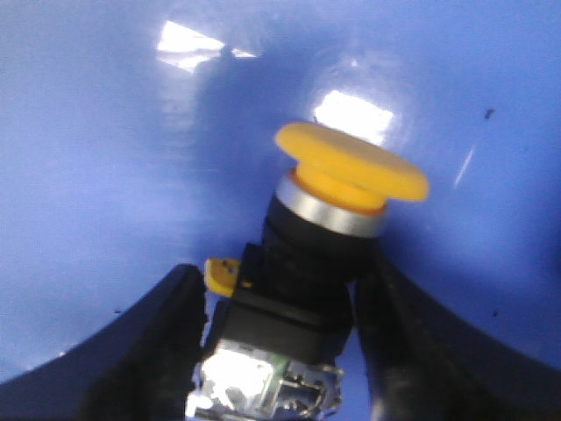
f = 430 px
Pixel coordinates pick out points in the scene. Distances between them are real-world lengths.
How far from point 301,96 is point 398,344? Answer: 69 millimeters
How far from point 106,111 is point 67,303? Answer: 61 millimeters
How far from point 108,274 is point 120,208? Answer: 22 millimeters
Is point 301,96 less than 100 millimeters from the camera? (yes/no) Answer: no
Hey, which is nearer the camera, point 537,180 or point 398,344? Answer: point 398,344
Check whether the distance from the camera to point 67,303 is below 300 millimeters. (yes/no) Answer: yes
